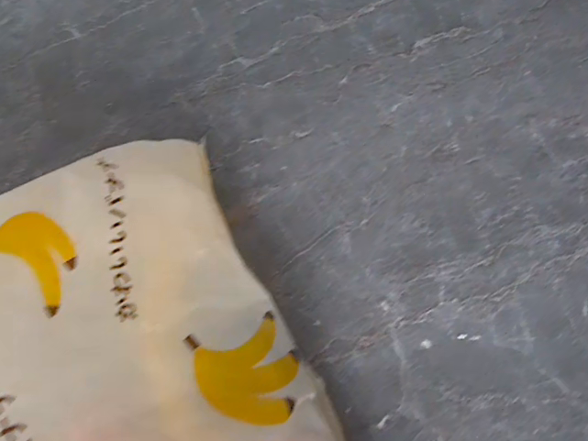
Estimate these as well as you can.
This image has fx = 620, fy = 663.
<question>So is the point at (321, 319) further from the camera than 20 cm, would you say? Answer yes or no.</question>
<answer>Yes</answer>
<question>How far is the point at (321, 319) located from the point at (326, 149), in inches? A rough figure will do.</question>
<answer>4</answer>
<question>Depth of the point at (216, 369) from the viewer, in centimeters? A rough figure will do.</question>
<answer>31</answer>
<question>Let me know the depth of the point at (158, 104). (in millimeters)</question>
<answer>435</answer>
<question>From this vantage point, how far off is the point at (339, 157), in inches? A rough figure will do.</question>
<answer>16</answer>
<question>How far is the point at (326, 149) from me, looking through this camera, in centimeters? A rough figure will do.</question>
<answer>40</answer>
